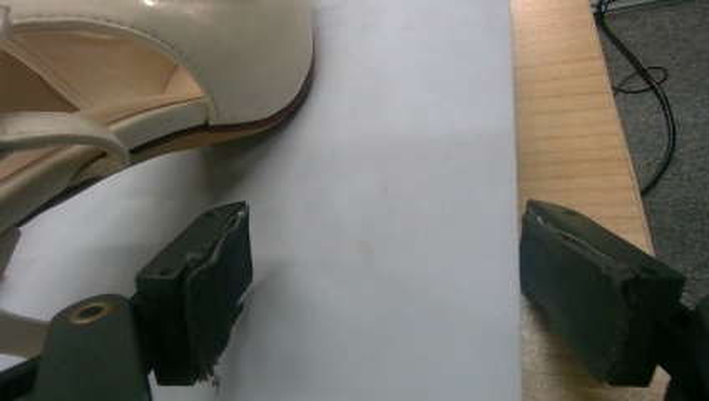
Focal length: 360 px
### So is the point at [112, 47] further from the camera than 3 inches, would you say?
yes

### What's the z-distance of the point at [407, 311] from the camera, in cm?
Approximately 9.2 centimeters.

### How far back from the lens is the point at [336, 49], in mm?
Looks like 159 millimeters.

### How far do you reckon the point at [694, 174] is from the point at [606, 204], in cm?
Looks like 87.0 centimeters.

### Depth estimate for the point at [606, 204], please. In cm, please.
Its depth is about 10.5 centimeters.

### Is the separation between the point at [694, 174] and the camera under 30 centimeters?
no

